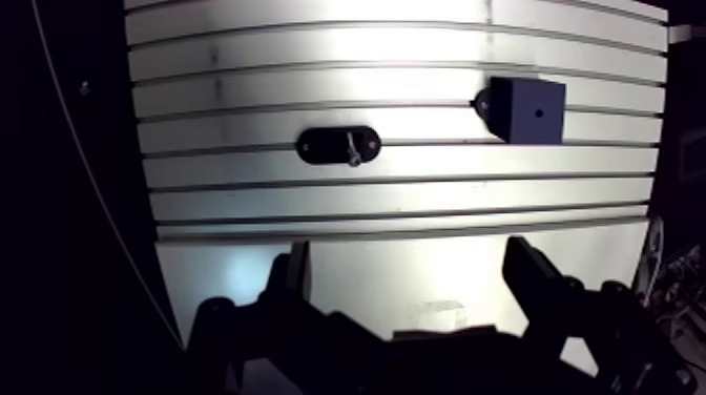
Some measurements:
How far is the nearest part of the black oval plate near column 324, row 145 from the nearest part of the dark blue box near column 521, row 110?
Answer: 14 centimeters
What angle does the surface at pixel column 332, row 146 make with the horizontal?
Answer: 18 degrees
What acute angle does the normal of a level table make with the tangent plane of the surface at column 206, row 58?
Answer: 90 degrees
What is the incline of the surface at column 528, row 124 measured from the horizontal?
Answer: 1 degree
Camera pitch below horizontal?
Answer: 70 degrees
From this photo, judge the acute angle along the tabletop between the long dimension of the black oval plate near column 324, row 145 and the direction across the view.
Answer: 1 degree
